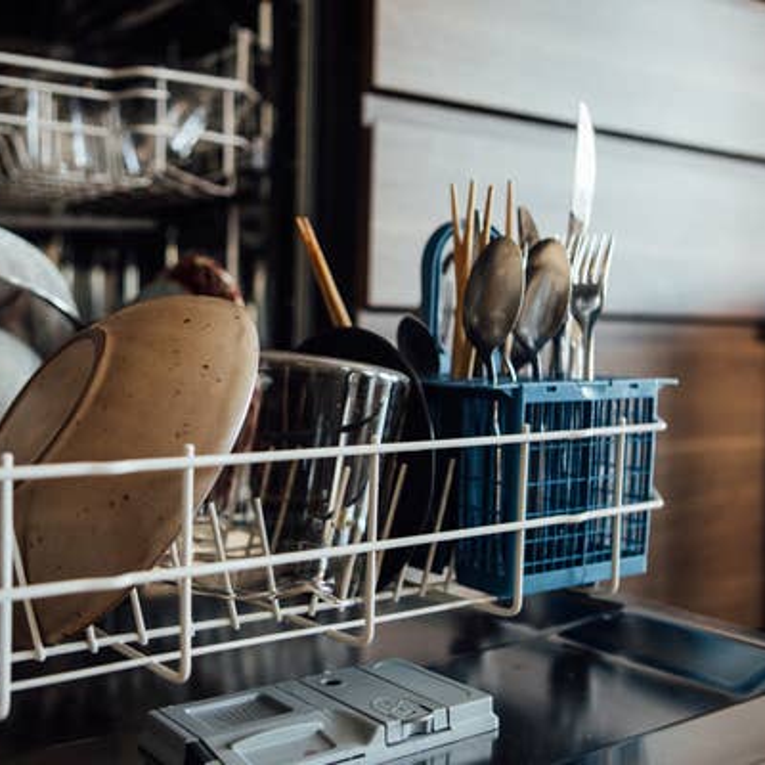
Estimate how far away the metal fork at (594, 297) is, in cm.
65.7
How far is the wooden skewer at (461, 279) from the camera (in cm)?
63.5
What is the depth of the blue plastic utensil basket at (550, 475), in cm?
57.0
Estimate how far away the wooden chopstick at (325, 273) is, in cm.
69.9
